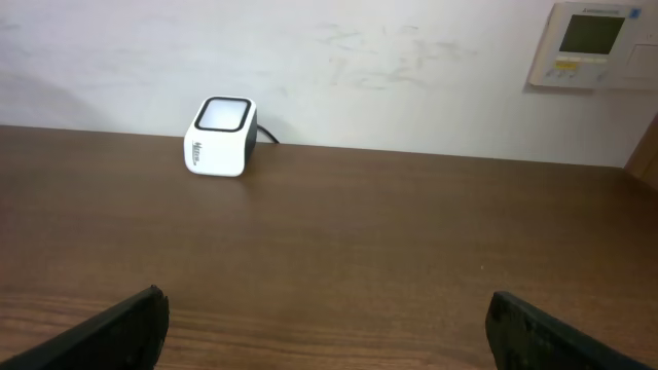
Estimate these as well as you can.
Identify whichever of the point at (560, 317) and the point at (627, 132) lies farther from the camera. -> The point at (627, 132) is farther.
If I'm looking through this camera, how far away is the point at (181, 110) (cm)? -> Roughly 61.2cm from the viewpoint.
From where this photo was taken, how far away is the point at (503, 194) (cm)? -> Depth: 51.1cm.
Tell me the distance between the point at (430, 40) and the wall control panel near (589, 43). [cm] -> 25.7cm
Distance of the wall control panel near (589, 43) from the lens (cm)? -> Roughly 53.4cm from the viewpoint.
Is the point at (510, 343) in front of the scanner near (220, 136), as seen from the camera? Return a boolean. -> true
